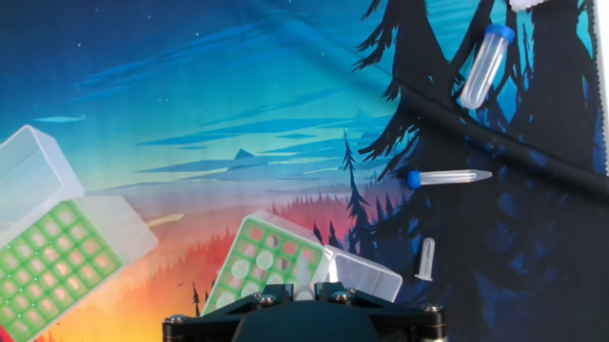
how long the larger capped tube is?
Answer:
4.3 inches
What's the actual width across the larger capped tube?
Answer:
1.2 inches
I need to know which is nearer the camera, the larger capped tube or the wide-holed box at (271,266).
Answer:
the wide-holed box
